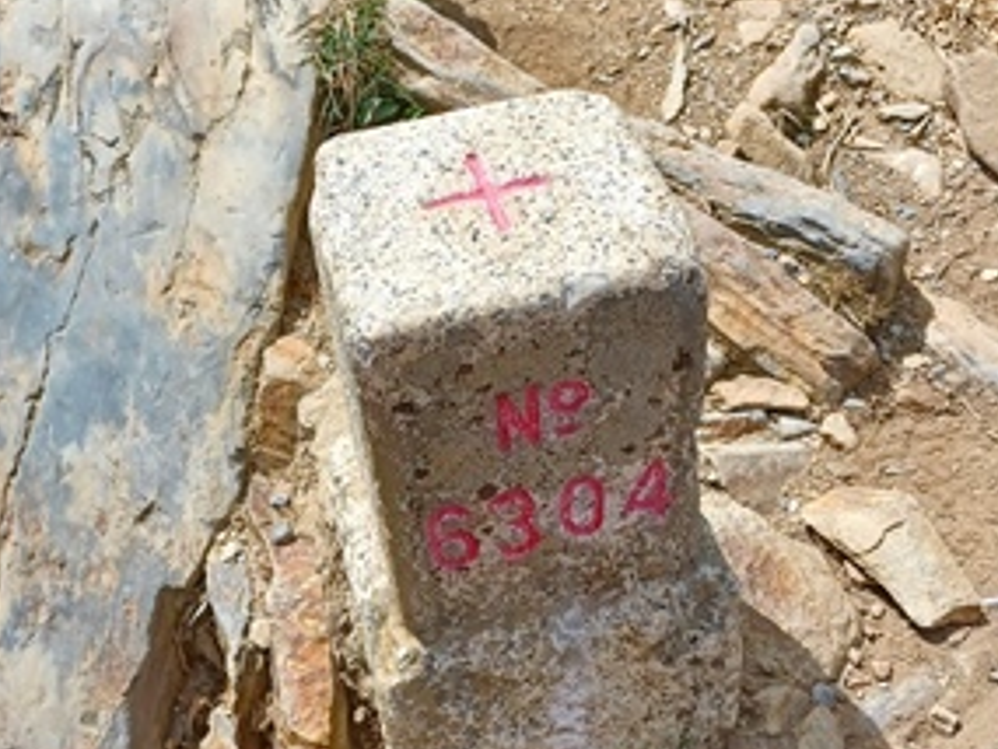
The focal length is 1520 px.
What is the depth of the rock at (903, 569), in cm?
99.5
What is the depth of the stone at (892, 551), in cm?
99.5
